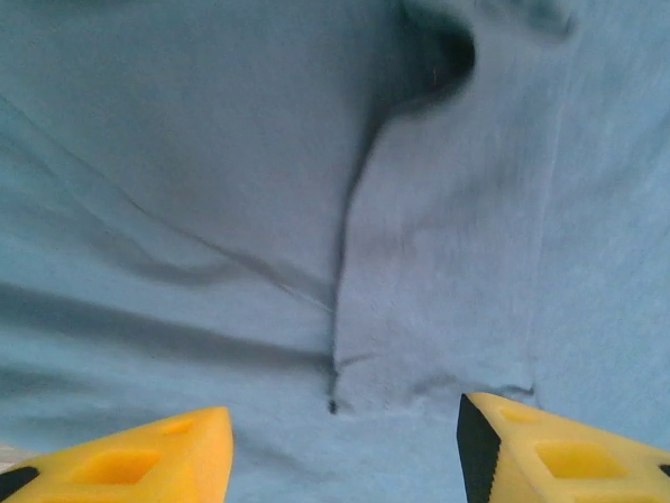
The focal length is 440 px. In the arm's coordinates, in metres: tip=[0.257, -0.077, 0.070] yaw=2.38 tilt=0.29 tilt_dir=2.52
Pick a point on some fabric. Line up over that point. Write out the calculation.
Fabric: pixel (290, 204)
Where the gripper would land: (292, 288)
Error right in the image ~ 0.001 m
Error up in the image ~ 0.029 m
Image right, in the arm's axes = (cos(yaw), sin(yaw)) = (cos(2.38), sin(2.38)) = (-0.724, 0.690)
Image up, in the arm's axes = (-sin(yaw), cos(yaw)) = (-0.690, -0.724)
Move = error right * image right + error up * image up = 0.001 * (-0.724, 0.690) + 0.029 * (-0.690, -0.724) = (-0.021, -0.020) m
Target = tip + move = (0.257, -0.077) + (-0.021, -0.020) = (0.236, -0.097) m
Length of the move = sqrt((-0.021)**2 + (-0.020)**2) = 0.029 m
Lined up before moving (within 0.02 m)? 0.029 >= 0.02, so no
